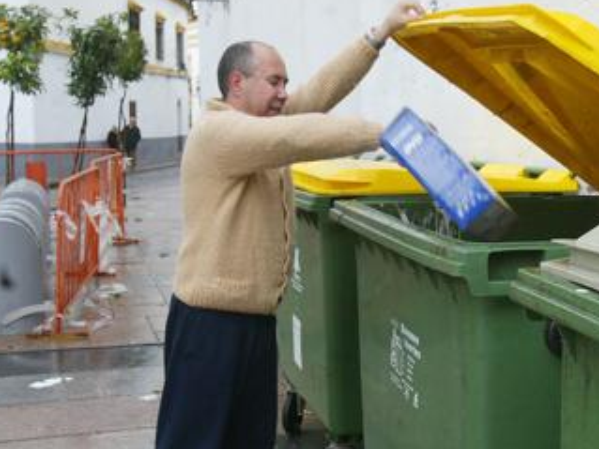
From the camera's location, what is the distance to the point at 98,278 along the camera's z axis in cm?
945

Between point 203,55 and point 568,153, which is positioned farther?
point 203,55

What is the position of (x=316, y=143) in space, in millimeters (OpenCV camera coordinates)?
(51, -239, 2582)

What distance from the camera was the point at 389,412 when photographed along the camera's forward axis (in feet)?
9.98

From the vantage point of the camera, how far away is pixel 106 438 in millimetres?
4722

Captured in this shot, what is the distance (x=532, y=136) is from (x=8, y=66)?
1714 cm

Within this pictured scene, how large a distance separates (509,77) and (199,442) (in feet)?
5.21

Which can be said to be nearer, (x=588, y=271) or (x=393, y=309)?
(x=588, y=271)

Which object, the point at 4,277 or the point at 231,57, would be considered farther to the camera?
the point at 4,277

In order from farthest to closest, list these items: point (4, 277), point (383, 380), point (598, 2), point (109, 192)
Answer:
1. point (109, 192)
2. point (4, 277)
3. point (598, 2)
4. point (383, 380)

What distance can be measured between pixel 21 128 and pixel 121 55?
469 cm

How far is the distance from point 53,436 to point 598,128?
3.41 meters

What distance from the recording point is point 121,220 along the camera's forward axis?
12.8 metres

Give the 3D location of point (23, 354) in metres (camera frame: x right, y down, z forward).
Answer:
(-1.99, 0.94, 6.47)

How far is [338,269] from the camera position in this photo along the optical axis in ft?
12.2

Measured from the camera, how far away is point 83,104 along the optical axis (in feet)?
75.5

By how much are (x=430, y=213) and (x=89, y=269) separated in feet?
17.9

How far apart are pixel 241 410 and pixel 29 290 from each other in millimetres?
4328

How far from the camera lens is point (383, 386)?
3.09 meters

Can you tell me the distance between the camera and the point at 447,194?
2257 mm

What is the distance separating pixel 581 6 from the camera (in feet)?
14.8

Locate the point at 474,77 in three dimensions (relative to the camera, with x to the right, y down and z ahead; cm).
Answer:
(59, -49, 288)

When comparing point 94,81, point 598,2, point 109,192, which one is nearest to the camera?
point 598,2
